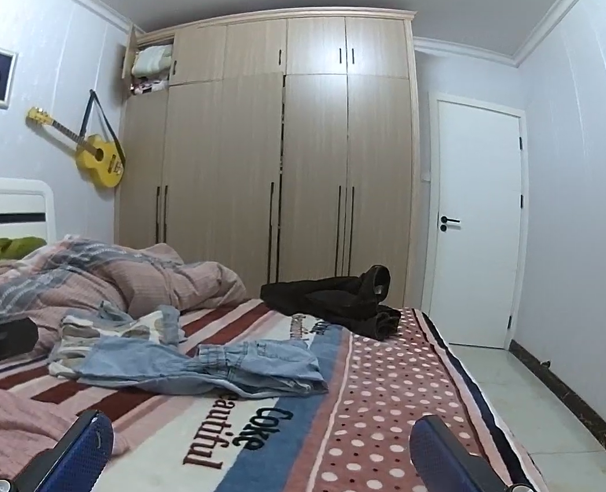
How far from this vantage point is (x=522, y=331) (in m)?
2.466

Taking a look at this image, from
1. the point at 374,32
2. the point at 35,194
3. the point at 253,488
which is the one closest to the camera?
the point at 253,488

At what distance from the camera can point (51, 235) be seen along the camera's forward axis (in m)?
1.723

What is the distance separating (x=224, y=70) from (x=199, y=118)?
40.3cm

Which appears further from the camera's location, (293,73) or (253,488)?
(293,73)

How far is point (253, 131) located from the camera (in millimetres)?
2305

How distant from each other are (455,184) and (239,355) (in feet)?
8.221

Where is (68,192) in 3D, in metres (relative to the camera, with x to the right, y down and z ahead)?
(-1.526, -0.427, 2.005)

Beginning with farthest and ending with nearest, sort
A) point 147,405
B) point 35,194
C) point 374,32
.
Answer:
point 374,32, point 35,194, point 147,405

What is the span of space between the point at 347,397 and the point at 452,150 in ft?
8.314

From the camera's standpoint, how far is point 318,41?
2.212m

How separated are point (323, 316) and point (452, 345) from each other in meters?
1.934

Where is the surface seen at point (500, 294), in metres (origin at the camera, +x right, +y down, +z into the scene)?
(1.651, 0.322, 2.639)

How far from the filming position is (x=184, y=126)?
237.9cm

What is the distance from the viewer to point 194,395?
24.16 inches

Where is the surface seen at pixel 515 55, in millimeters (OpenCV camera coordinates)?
(1882, -1757, 2425)

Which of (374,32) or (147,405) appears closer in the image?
(147,405)

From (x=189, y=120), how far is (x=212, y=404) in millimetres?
2239

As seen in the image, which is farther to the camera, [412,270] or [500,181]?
[500,181]

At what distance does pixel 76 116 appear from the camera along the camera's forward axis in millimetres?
1997

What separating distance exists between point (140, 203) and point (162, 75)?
1.035m

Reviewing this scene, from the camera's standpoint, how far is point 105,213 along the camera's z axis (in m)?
2.418

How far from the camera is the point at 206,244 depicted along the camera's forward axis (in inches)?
93.85
